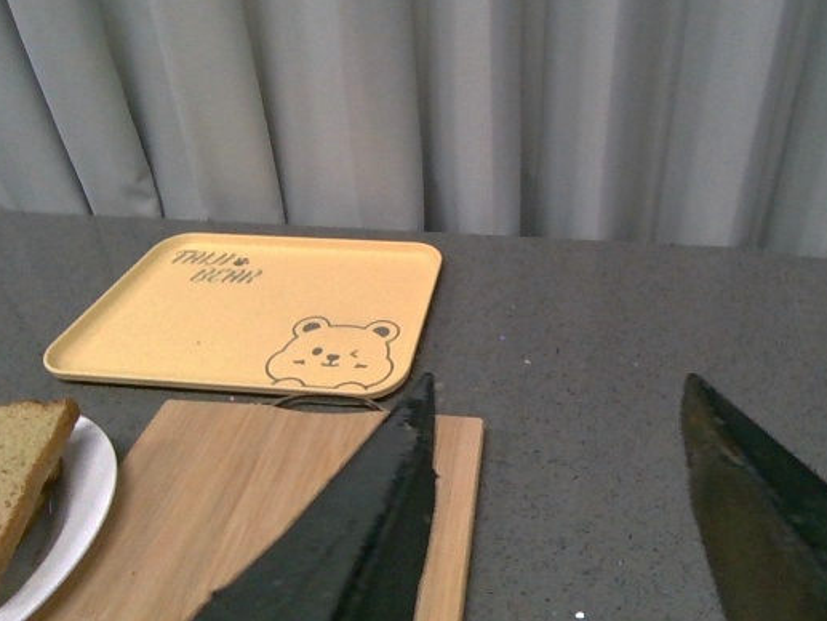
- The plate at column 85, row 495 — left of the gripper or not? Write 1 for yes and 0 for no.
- 1
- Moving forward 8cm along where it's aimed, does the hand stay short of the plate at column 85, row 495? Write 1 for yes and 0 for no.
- 1
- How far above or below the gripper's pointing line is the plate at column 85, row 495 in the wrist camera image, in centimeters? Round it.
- In the gripper's frame, the plate at column 85, row 495 sits relative to its pointing line, up or down, at 26cm down.
